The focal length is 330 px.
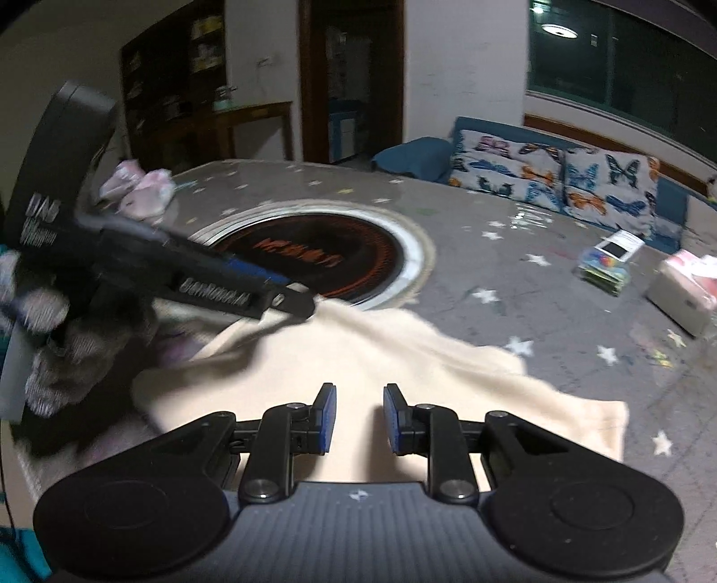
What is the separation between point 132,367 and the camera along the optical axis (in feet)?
0.702

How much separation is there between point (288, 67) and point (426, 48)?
3.663ft

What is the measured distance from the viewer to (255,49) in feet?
6.685

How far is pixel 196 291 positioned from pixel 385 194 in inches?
17.20

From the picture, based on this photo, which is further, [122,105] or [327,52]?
[122,105]

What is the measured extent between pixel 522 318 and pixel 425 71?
212.6 centimetres

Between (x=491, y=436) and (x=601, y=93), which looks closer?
(x=491, y=436)

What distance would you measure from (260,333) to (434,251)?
0.718ft

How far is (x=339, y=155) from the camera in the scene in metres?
3.242

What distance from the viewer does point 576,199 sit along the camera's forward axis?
4.721 ft

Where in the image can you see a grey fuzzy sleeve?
[45,354]

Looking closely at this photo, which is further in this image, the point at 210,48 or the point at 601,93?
the point at 210,48

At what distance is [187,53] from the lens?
2.368 meters

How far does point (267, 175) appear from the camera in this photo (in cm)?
62.8

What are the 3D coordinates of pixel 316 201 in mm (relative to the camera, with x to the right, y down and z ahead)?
(-64, -167, 490)

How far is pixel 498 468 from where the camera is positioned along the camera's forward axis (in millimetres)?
68

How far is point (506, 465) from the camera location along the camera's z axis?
6.3 centimetres

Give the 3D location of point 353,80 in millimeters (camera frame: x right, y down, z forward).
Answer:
(-57, -2745, 3300)
